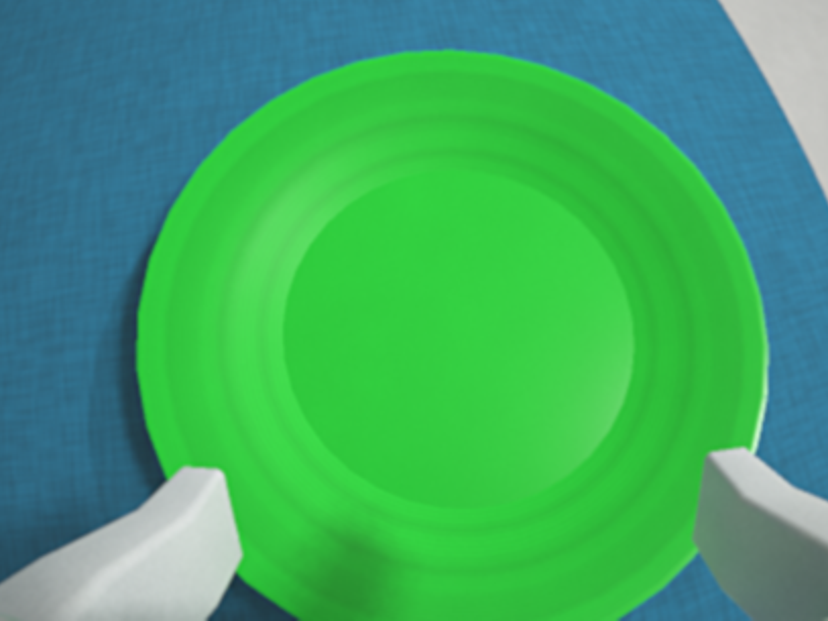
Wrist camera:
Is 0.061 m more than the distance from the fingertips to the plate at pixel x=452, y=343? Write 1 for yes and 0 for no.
0
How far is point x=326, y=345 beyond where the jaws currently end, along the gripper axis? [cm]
10.8 cm.
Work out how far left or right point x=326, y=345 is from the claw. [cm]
4.7 cm to the left.
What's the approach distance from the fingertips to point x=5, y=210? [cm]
12.7 cm.
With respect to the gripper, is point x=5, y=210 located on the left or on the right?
Left.
